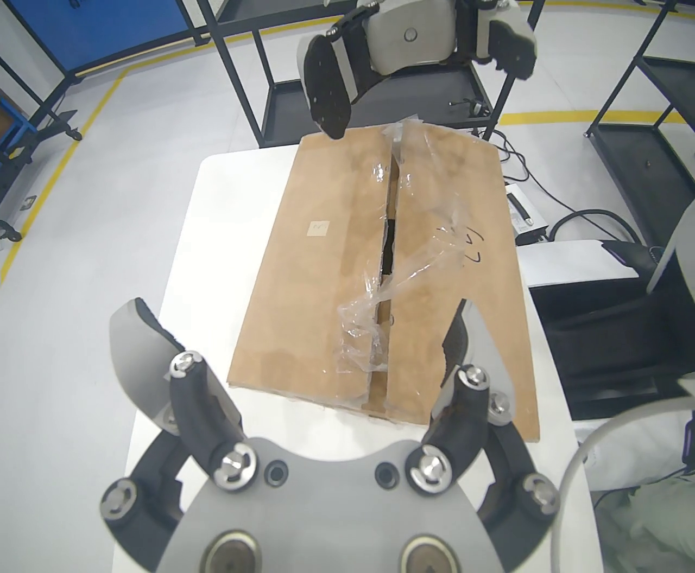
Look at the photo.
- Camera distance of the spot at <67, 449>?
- The estimated depth of the spot at <67, 449> from the camera is 94.3 cm.
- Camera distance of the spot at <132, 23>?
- The estimated depth of the spot at <132, 23> from the camera is 206.3 cm.
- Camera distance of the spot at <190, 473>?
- The estimated depth of the spot at <190, 473> from the camera is 31.6 cm.
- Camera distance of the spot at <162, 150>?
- The estimated depth of the spot at <162, 150> from the camera is 165.6 cm.
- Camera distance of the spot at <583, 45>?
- The estimated depth of the spot at <583, 45> from the camera is 155.7 cm.
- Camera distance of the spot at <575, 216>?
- The estimated depth of the spot at <575, 216> from the camera is 107.7 cm.
